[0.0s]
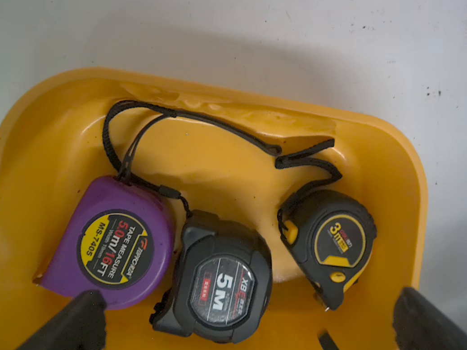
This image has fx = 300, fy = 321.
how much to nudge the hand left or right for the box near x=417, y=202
10.5 centimeters to the right
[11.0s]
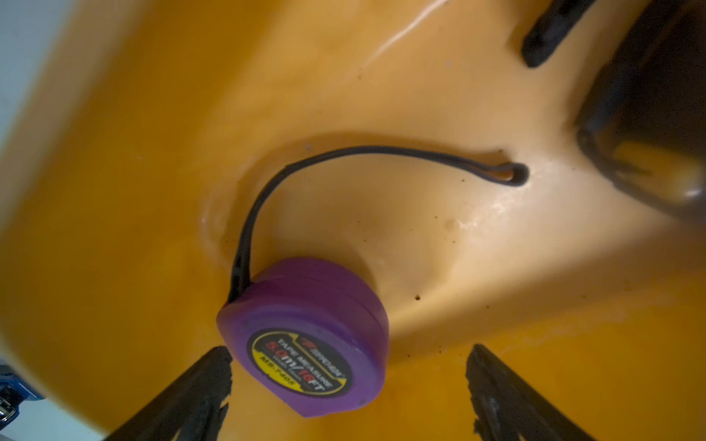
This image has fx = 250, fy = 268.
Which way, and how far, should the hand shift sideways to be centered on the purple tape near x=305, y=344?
1.6 centimeters to the left
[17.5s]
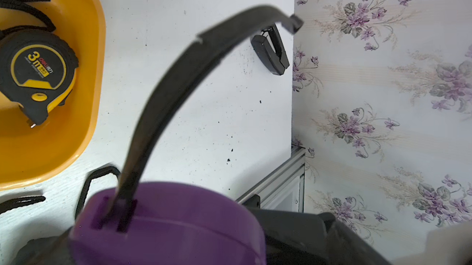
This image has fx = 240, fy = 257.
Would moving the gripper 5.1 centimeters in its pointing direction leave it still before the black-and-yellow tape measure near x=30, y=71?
yes
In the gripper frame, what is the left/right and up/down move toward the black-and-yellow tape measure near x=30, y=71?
14.6 centimeters to the left; 1.5 centimeters up
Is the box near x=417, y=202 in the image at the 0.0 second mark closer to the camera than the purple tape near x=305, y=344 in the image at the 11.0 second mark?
no
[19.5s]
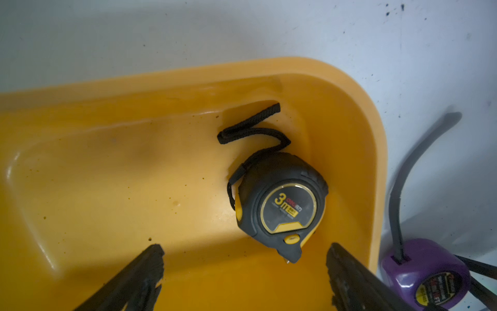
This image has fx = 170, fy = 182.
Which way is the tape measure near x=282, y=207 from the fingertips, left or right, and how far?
2.4 centimeters to the right
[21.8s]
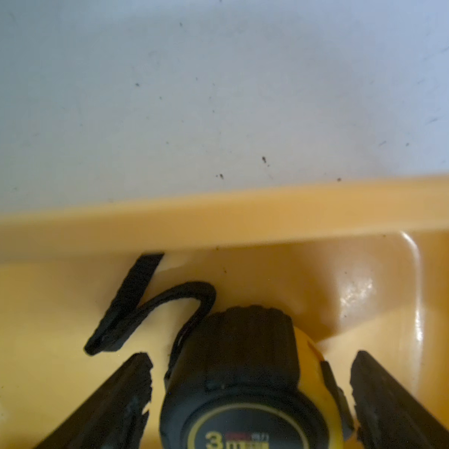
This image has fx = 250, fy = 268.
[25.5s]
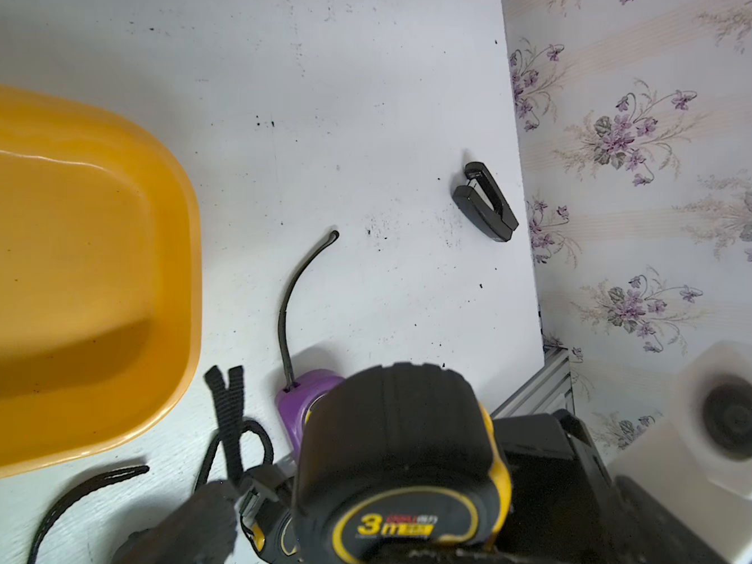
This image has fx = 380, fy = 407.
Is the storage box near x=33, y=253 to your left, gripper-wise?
yes
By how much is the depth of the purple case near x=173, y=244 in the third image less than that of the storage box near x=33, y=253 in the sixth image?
14.1 centimeters
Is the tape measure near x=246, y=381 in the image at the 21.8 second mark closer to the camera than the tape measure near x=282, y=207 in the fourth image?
yes
